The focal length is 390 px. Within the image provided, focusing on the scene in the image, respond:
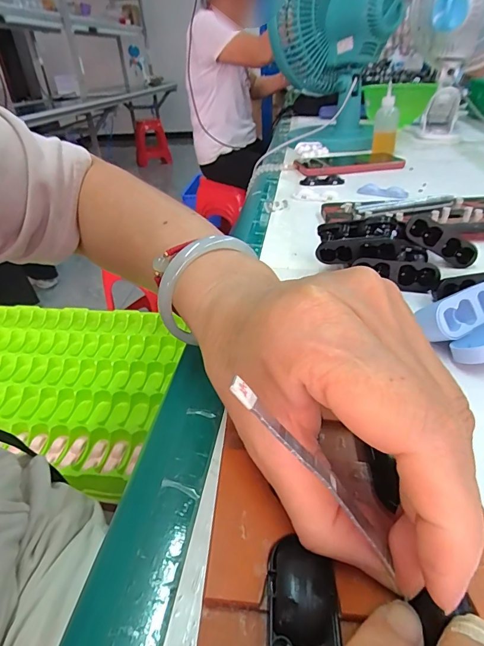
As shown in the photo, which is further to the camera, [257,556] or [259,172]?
[259,172]

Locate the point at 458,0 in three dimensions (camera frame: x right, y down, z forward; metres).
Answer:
(0.377, -0.559, 0.672)

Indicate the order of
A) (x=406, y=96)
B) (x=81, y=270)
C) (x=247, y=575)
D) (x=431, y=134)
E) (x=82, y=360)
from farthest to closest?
(x=81, y=270) → (x=406, y=96) → (x=431, y=134) → (x=82, y=360) → (x=247, y=575)

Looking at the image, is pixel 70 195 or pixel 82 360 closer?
pixel 70 195

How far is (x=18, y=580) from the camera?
272 millimetres

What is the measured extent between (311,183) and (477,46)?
23.44 inches

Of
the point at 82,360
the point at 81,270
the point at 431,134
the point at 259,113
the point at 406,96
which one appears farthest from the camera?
the point at 259,113

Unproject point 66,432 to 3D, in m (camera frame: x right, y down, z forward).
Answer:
(-0.256, 0.160, 0.565)

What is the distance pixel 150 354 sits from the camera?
762 mm

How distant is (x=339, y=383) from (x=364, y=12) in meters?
0.781

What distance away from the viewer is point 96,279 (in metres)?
1.962

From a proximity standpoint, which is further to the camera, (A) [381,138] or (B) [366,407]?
(A) [381,138]

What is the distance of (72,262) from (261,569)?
2064 mm

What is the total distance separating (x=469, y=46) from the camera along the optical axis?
2.589 feet

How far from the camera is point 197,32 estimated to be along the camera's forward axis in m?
1.496

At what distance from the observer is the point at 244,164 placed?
160.8 centimetres

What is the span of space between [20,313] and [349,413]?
93.4 centimetres

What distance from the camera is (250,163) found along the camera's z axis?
159.1cm

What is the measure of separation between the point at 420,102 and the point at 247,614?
1.171 metres

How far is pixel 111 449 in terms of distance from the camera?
54.2 centimetres

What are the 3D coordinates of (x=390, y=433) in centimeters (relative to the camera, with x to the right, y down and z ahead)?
(3.3, 2.5, 8.7)

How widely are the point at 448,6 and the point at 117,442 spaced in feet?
3.130

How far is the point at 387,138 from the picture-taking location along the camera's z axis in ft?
2.153
